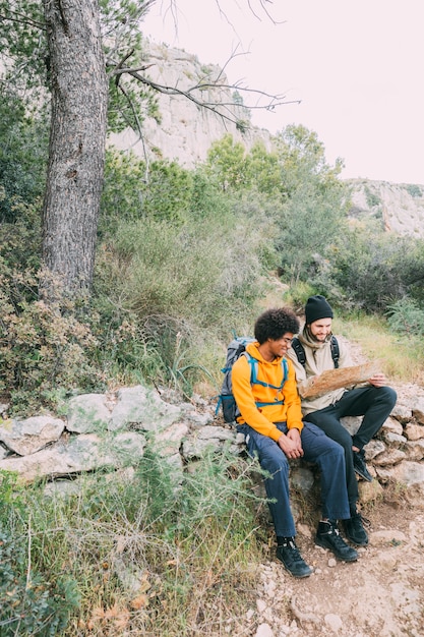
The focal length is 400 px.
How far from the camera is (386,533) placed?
117 inches

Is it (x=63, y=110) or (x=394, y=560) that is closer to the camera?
(x=394, y=560)

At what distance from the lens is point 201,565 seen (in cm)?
239

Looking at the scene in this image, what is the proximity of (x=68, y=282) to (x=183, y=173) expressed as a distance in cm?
337

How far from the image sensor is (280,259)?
10.4 meters

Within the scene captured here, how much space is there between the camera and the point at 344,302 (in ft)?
29.7

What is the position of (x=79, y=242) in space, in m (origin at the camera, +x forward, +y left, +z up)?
(4.05, 1.33, 0.76)

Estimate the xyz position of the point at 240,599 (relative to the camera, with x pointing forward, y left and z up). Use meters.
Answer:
(2.34, -0.17, -1.63)

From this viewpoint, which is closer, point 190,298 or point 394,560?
point 394,560

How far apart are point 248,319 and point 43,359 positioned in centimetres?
335

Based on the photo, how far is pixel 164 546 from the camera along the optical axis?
7.45 ft

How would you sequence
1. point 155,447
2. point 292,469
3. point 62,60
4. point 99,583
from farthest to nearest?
point 62,60
point 292,469
point 155,447
point 99,583

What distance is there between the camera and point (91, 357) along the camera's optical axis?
3.84m

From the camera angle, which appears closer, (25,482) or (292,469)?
(25,482)

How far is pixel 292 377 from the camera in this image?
3.09m

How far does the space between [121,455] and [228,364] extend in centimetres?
112

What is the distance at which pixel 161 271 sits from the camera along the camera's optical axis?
480 centimetres

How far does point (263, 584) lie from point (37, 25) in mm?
5578

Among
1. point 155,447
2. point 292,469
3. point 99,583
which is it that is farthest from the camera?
point 292,469

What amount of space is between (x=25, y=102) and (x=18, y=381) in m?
4.44

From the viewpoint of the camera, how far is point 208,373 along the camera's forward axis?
154 inches

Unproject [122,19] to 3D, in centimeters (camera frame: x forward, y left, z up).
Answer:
(526, 117, 391)

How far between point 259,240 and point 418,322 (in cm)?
348
